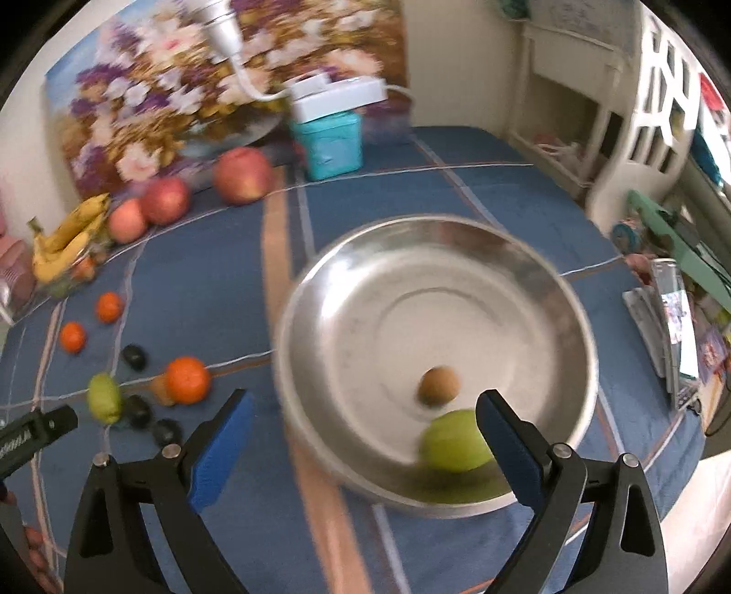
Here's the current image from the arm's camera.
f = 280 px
Operator: What's the distance to point (289, 248) from the camera position? Tell me briefly.
Robot: Point (289, 248) sits about 25.6 centimeters away.
Operator: Is point (358, 338) farther from the camera than point (261, 201)? Answer yes or no.
Robot: No
Operator: Point (574, 222) is how far from the camera? Tell me briefly.
Robot: I'd say 28.2 centimeters.
Operator: What distance is point (592, 377) from the camera at? Tell me briefly.
Robot: The depth is 14.6 centimeters.
Operator: Tell me the distance between point (289, 248) and point (358, 338). Tell me briefly.
Robot: Straight line: 11.5 centimeters.
Operator: Report the point-to-point distance between point (261, 201) and point (353, 113). Tell me briefly.
Robot: Best guess: 16.0 centimeters.
